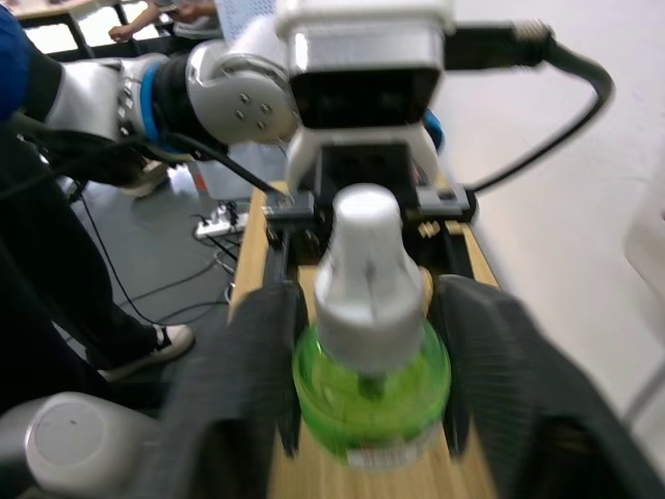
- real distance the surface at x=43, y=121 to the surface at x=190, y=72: 4 in
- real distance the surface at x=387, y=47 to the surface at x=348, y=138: 2 in
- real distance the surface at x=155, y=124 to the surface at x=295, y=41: 7 in
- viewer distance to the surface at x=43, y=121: 10 in
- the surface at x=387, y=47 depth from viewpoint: 4 in
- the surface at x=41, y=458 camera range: 12 in
